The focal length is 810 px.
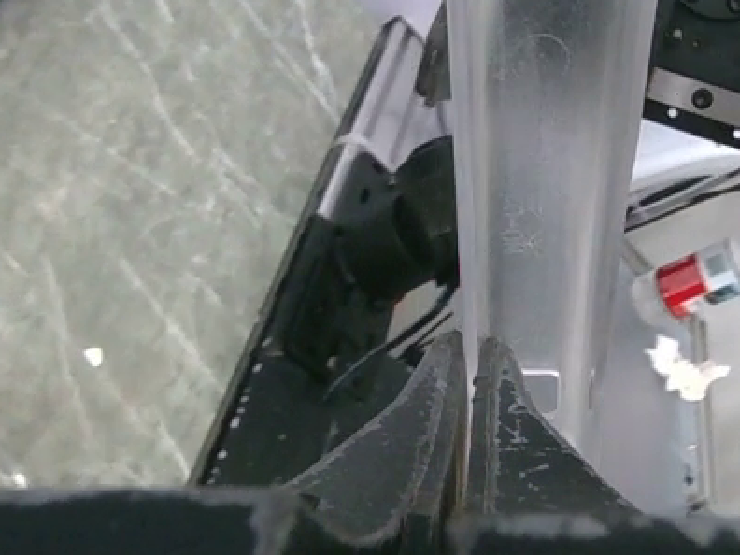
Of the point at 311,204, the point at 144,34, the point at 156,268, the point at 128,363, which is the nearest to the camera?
the point at 128,363

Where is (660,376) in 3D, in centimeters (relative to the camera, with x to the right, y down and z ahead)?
(32.6, 11.2, 86.8)

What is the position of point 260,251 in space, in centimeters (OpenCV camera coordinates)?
(-6.7, -1.7, 53.6)

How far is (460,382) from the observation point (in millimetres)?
118

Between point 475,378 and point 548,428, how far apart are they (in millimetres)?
24

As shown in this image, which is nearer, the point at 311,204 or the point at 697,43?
the point at 697,43

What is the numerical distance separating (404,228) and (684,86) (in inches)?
12.79

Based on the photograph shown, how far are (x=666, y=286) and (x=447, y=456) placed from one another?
32.83 inches

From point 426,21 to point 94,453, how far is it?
0.517 m

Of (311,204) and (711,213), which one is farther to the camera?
(711,213)

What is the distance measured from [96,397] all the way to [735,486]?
5.035ft

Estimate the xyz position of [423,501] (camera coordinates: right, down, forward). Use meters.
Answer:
(0.005, 0.021, 0.077)

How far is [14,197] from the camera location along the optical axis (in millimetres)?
437

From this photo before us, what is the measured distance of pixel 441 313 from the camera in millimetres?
606

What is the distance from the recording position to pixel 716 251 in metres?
0.824

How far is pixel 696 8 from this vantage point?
0.686 ft

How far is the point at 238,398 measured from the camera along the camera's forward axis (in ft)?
1.586

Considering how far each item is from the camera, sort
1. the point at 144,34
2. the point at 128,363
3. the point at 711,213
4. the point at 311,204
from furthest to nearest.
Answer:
the point at 711,213, the point at 311,204, the point at 144,34, the point at 128,363

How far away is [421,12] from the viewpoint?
75.9 cm

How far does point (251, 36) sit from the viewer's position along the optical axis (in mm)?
609

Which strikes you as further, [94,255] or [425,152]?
[425,152]

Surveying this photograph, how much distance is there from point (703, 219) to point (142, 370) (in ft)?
2.067

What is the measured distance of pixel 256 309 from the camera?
514 mm
